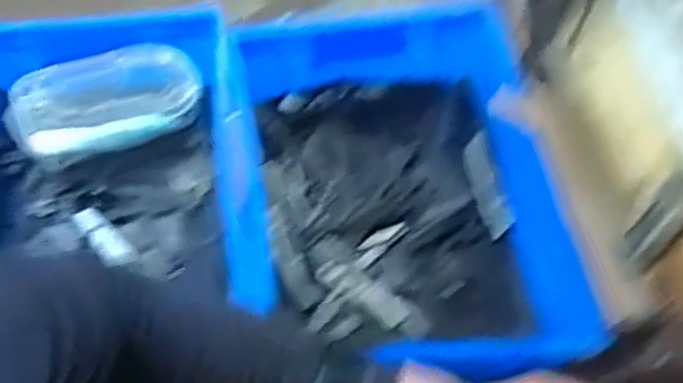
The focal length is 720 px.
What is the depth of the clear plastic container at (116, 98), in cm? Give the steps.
Opposite edges: (7, 130), (202, 77)
Physical size ~ 22.1 cm
Size in the image = sqrt((202 - 7)**2 + (130 - 77)**2) = 202 px
Distance = focal length * physical size / size in the image = 720 * 22.1 / 202 = 78.8 cm
